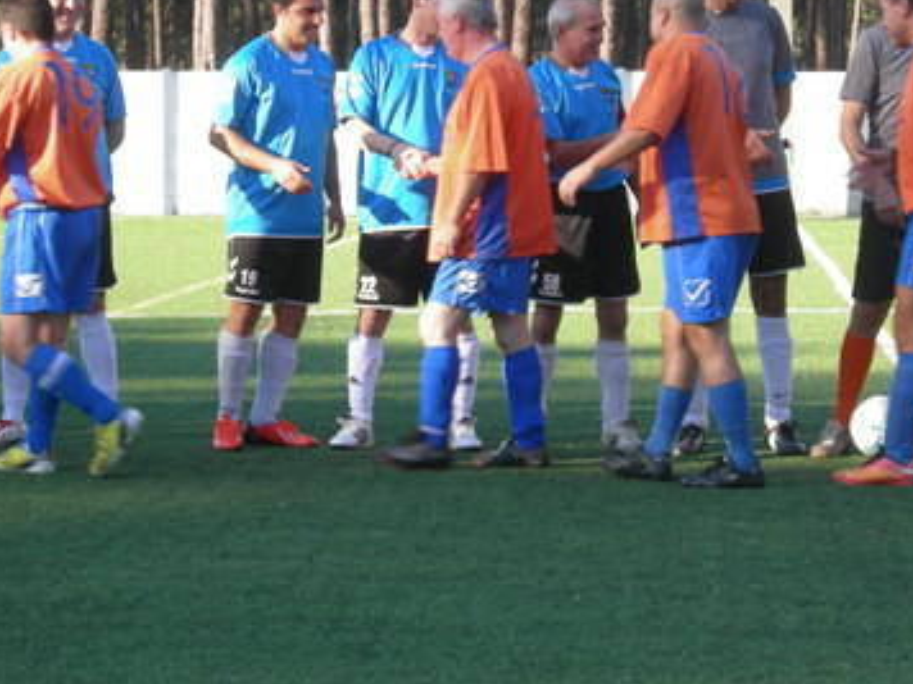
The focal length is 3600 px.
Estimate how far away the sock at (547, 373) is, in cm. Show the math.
Endpoints: (538, 344), (545, 410)
True span ≈ 24.0 cm
Span in the image = √((545 − 538)² + (410 − 344)²) = 66 px
Depth = focal length × true span / span in the image = 3600 × 24.0 / 66 = 1309.1 cm
